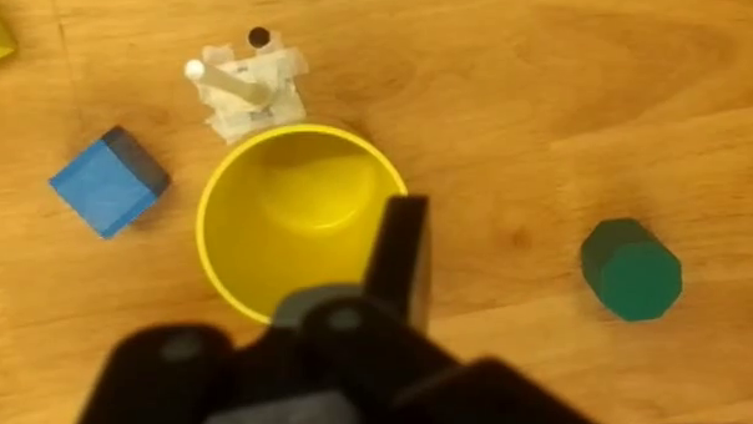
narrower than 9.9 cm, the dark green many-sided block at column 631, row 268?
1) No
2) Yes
2
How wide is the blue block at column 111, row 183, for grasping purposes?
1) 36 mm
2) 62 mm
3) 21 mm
1
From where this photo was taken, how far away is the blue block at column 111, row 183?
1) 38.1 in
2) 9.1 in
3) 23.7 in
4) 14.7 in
4
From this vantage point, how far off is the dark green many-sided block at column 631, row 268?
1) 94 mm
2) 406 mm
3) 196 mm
2
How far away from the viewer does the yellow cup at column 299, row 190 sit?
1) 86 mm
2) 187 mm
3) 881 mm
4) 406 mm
4
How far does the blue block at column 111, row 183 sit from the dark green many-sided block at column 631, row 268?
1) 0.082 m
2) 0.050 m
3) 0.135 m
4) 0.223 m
4
